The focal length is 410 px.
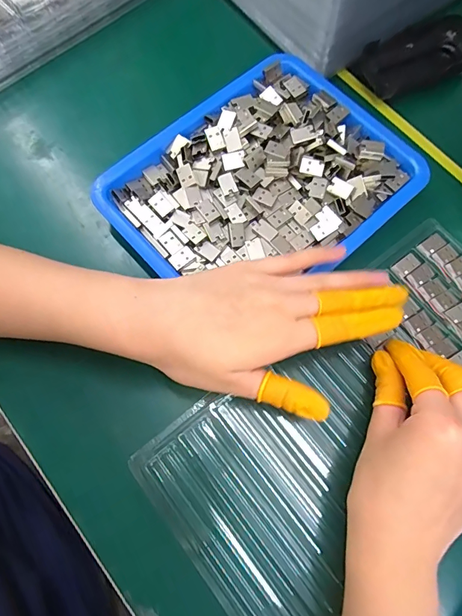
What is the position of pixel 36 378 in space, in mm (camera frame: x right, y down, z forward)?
(-138, 50, 291)

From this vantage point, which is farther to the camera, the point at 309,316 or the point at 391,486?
the point at 309,316

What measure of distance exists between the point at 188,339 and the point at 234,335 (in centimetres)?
2.7

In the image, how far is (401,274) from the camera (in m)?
0.311

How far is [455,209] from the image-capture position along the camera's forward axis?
1.167 ft

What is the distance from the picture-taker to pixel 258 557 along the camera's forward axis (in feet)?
0.874

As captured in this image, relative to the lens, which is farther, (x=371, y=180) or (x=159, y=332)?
(x=371, y=180)

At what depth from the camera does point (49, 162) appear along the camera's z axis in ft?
1.141

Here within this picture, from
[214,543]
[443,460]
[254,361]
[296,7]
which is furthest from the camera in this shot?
[296,7]

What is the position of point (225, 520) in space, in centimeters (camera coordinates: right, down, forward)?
(-0.4, 14.2, 27.3)

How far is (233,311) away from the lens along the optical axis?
24.3cm

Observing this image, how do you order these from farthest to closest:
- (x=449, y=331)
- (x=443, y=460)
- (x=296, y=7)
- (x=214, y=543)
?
(x=296, y=7), (x=449, y=331), (x=214, y=543), (x=443, y=460)

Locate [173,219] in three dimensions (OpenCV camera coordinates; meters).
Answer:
(-0.044, -0.067, 0.311)

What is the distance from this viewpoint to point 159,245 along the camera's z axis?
30.7 centimetres

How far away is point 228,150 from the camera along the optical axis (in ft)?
1.050

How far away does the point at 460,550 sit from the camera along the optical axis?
11.04 inches

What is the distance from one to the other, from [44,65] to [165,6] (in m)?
0.134

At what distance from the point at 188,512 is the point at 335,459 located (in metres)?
0.112

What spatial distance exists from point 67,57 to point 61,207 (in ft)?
0.548

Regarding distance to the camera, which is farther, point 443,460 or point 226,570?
point 226,570

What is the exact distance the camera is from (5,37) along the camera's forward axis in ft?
1.156

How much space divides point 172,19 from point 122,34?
0.053 metres

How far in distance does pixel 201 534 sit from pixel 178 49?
1.400ft
